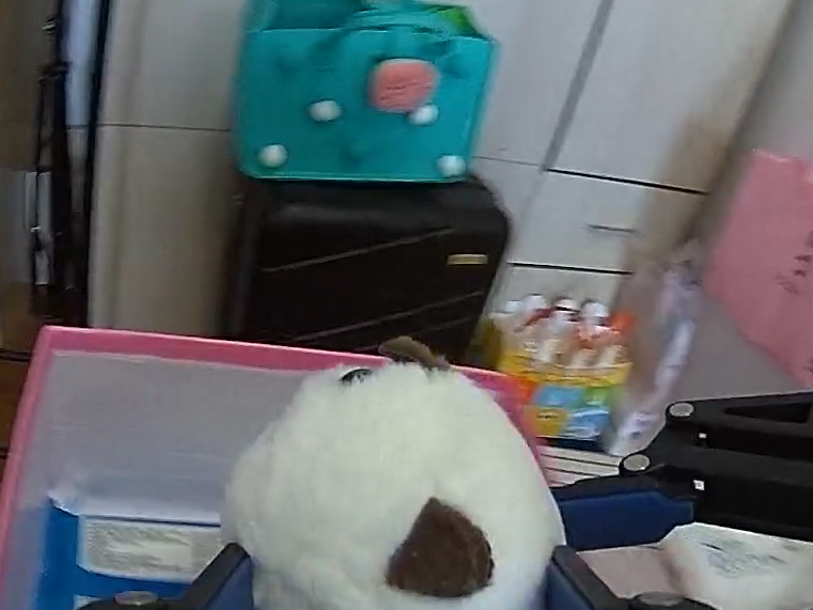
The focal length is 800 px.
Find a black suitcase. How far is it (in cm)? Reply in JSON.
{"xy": [364, 274], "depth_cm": 98.0}
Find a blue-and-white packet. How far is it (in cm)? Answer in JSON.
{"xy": [130, 542], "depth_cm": 33.9}
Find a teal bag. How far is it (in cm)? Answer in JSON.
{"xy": [364, 91], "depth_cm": 86.5}
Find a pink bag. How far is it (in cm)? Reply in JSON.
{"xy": [804, 274], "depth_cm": 101.6}
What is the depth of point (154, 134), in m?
1.012
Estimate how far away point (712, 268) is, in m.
1.199
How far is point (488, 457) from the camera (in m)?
0.146
